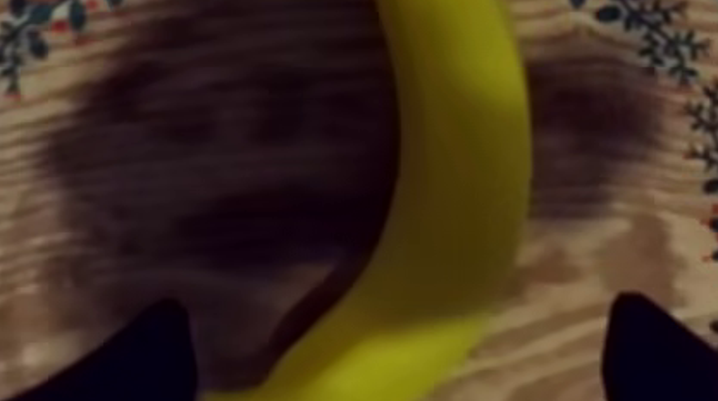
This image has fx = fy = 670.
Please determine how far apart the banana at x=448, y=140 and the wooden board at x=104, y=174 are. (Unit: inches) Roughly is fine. approximately 4 inches
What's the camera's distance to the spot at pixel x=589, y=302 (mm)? approximately 192 millimeters
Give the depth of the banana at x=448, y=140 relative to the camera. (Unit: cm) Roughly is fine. approximately 14 centimeters
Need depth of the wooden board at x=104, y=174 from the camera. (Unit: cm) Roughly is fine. approximately 17 centimeters
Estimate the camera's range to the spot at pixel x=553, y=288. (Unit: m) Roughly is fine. approximately 0.19 meters
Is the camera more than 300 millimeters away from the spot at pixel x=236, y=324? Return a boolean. false
